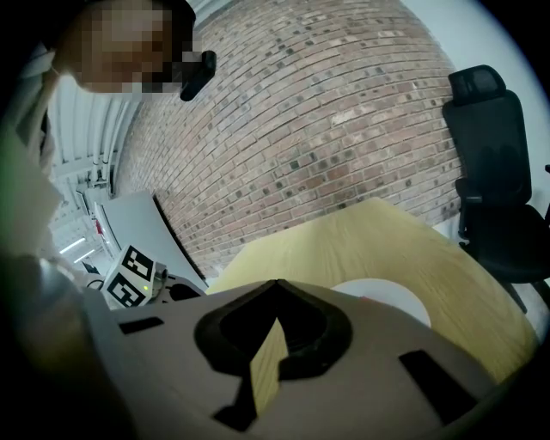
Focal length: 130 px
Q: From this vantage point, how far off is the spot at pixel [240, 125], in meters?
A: 0.626m
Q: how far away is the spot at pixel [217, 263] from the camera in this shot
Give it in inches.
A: 43.7in
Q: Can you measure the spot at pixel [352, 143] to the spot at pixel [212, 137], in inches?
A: 31.3in
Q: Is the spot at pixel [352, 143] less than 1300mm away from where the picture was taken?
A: yes
